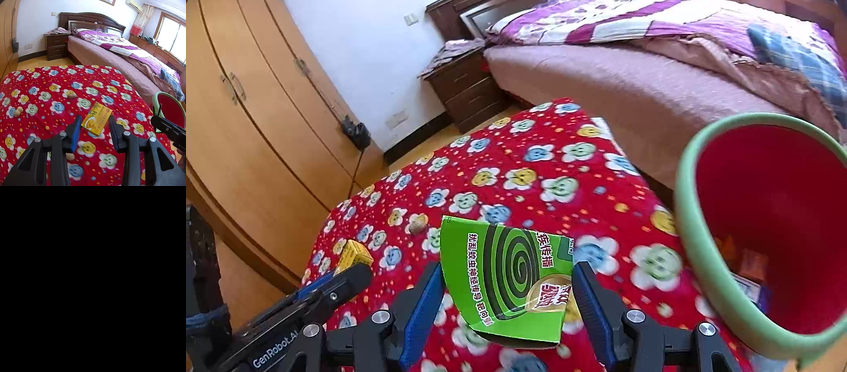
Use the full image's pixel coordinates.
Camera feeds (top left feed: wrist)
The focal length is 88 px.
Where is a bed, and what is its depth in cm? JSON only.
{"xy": [125, 59], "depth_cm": 91.6}
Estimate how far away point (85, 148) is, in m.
0.155
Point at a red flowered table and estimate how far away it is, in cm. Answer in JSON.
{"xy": [40, 80], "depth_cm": 26.3}
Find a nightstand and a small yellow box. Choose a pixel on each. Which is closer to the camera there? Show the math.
Nightstand: pixel (56, 47), depth ≈ 134.6 cm
Small yellow box: pixel (96, 121), depth ≈ 10.8 cm
Comparison: 10.8 < 134.6
Closer to the camera: small yellow box
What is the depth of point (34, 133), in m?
0.146
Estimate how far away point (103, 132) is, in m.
0.189
